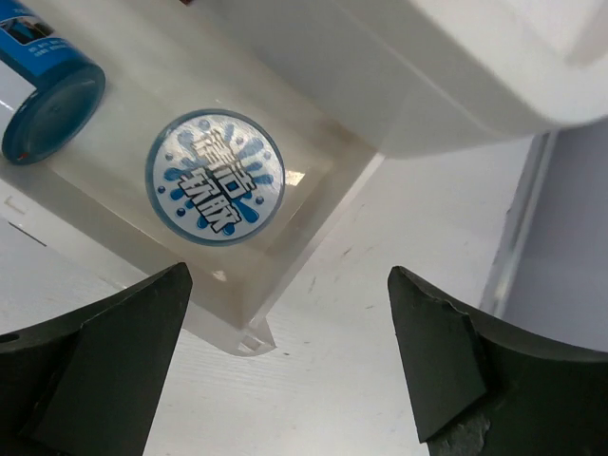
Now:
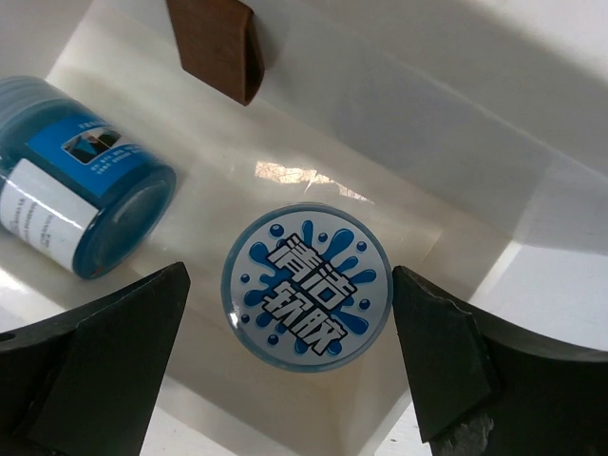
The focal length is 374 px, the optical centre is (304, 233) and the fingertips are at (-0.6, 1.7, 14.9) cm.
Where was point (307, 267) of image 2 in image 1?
[221, 160]
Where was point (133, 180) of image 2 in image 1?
[67, 70]
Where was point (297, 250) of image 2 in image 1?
[217, 145]
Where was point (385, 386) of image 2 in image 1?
[270, 273]
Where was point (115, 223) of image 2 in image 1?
[46, 111]
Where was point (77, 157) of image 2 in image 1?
[14, 37]
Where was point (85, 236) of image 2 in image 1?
[16, 118]
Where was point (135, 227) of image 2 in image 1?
[64, 121]
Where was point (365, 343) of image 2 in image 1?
[253, 231]
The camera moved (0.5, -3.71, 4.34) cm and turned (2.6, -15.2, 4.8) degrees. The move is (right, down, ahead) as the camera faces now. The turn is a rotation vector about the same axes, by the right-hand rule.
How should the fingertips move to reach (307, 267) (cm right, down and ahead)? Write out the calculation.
Same point in image 1: (221, 160)
Lens distortion: small
Corrected for the turn = (221, 160) rotated by (-2.6, 15.2, -4.8) degrees = (317, 182)
Shift in y = 182 - 267 = -85 px
Pixels from centre = 182 - 233 = -51 px
Depth = (focal length * move down - pixels from centre * move ahead) / shift = (374 * (-3.71) - (-51) * 4.34) / (-85) = (-1387.54 - (-221.34)) / (-85) = -1166.2 / (-85) = 13.7 cm
Right of the camera = (x - centre x) * depth / focal length = (307 - 304) * 13.7 / 374 = 0.1 cm
Down from the camera = (y - centre y) * depth / focal length = (267 - 233) * 13.7 / 374 = 1.2 cm
From the fingertips = (right, down, depth) - fingertips = (0.1, 1.2, 13.7) - (-0.6, 1.7, 14.9) = (0.7, -0.5, -1.2) cm
If I closed now, would that point be between the fingertips? maybe
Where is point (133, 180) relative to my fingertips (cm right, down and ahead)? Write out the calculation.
Same point in image 1: (67, 70)
Lens distortion: small
Corrected for the turn = (67, 70) rotated by (-2.6, 15.2, -4.8) degrees = (181, 121)
Shift in y = 121 - 180 = -59 px
Pixels from centre = 121 - 233 = -112 px
Depth = (focal length * move down - pixels from centre * move ahead) / shift = (374 * (-3.71) - (-112) * 4.34) / (-59) = (-1387.54 - (-486.08)) / (-59) = -901.46 / (-59) = 15.3 cm
Right of the camera = (x - centre x) * depth / focal length = (133 - 304) * 15.3 / 374 = -7.0 cm
Down from the camera = (y - centre y) * depth / focal length = (180 - 233) * 15.3 / 374 = -2.2 cm
From the fingertips = (right, down, depth) - fingertips = (-7.0, -2.2, 15.3) - (-0.6, 1.7, 14.9) = (-6.4, -3.9, 0.4) cm
If I closed now, would that point be between the fingertips? no
